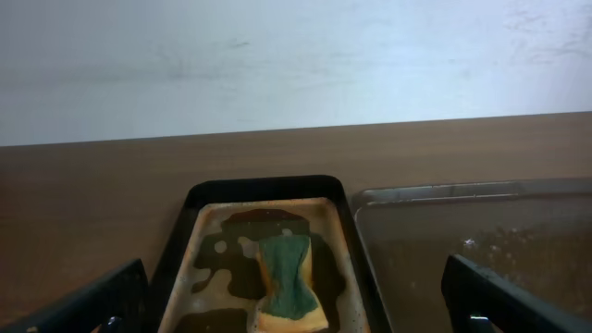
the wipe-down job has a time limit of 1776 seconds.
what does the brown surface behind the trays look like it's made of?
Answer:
wood, or something wood-look
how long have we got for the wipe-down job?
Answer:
you've got 1776 seconds for it.
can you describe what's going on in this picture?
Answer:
a green and pale yellow sponge sits in a black-rimmed tray with dark wet-looking patches on its bottom. to the right is a greyish-brown tray or basin with some shiny spots, and both are on a brown surface in front of a pale bluish-white backdrop. dark gripper fingers poke in from the lower left and right corners.
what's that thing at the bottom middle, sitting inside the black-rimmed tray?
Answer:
it's a sponge with a green side and a pale yellow side.
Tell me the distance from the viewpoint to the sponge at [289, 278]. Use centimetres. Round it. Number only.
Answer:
27
